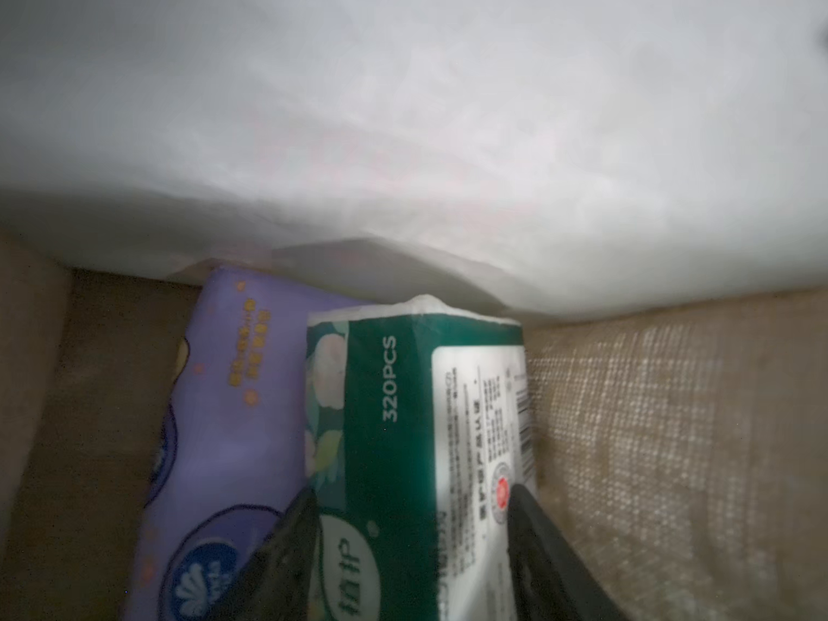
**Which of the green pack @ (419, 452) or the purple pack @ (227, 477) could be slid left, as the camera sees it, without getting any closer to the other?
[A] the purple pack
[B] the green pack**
A

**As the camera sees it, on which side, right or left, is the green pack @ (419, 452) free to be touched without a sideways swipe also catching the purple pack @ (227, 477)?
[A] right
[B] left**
A

